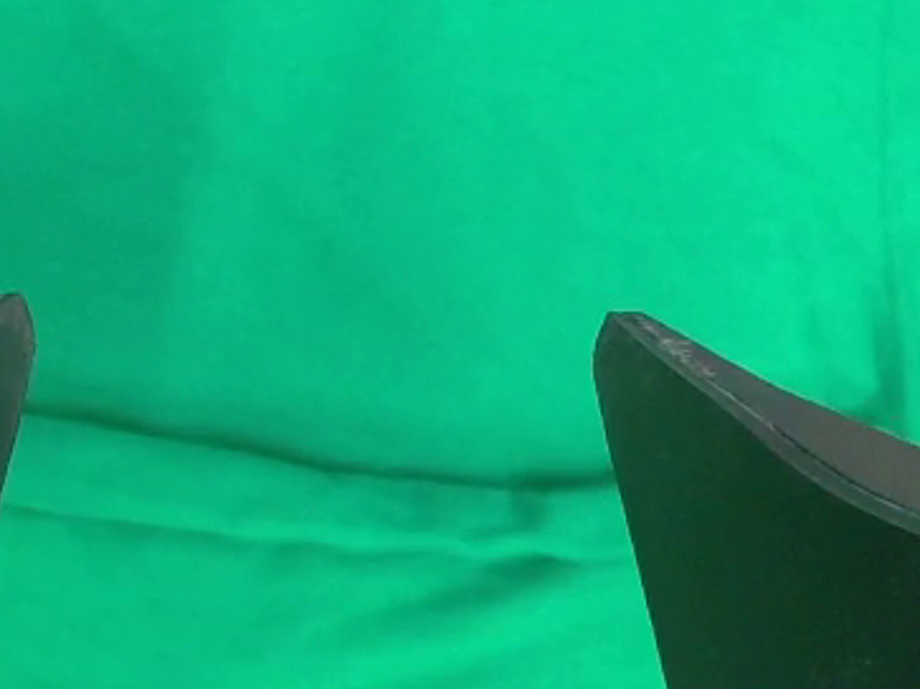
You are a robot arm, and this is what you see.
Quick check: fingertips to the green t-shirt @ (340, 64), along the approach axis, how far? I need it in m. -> 0.149
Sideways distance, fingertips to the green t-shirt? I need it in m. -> right by 0.007
